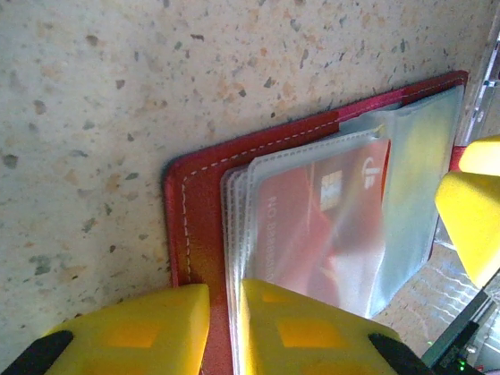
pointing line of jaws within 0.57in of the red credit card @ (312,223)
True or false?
False.
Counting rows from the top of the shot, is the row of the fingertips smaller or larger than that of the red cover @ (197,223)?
Larger.
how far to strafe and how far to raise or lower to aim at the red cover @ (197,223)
Left by 0.2in, then up by 1.0in.
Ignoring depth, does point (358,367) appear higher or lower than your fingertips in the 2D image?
Lower.
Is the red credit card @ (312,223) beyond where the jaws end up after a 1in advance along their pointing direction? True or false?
False.
